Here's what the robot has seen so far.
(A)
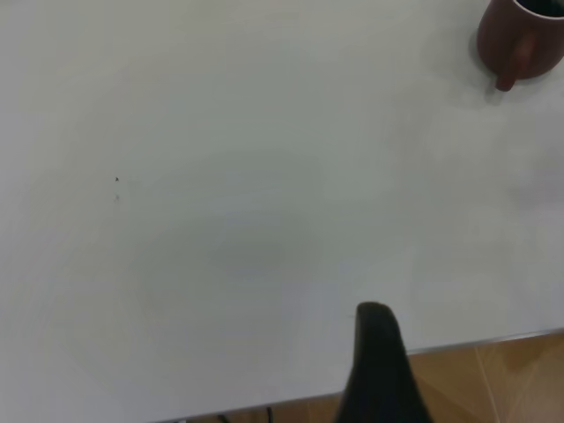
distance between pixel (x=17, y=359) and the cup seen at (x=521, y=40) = 554 millimetres.
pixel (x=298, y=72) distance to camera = 606 millimetres.
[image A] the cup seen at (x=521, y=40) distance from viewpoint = 534 millimetres.
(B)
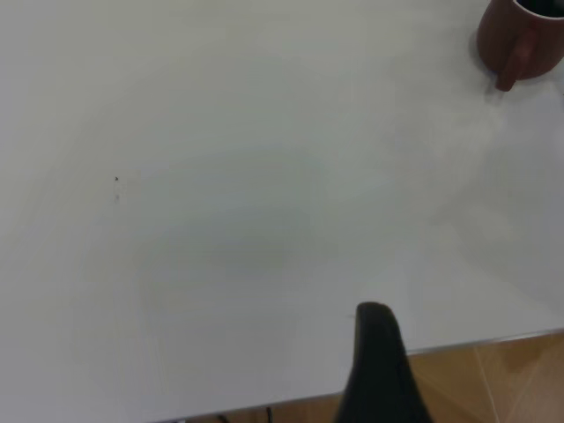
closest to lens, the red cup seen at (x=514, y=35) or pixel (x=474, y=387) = The red cup seen at (x=514, y=35).
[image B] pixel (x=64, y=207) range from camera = 535 millimetres.
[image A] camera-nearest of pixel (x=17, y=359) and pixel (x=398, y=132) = Pixel (x=17, y=359).
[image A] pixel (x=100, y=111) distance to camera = 583 millimetres.
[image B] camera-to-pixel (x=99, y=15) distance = 640 millimetres.
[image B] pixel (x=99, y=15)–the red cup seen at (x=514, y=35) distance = 462 millimetres.
